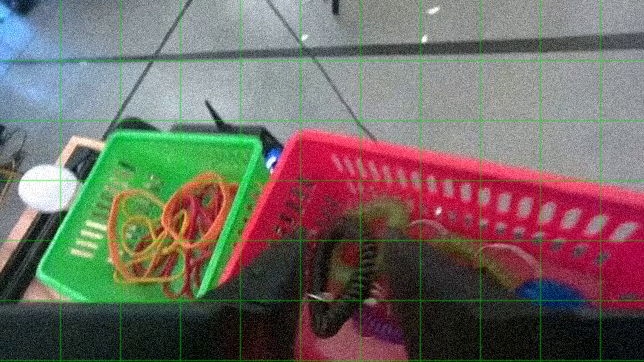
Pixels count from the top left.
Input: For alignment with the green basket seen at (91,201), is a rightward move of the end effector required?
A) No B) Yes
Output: A) No
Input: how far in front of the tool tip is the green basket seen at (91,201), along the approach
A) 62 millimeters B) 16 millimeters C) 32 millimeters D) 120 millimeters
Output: D) 120 millimeters
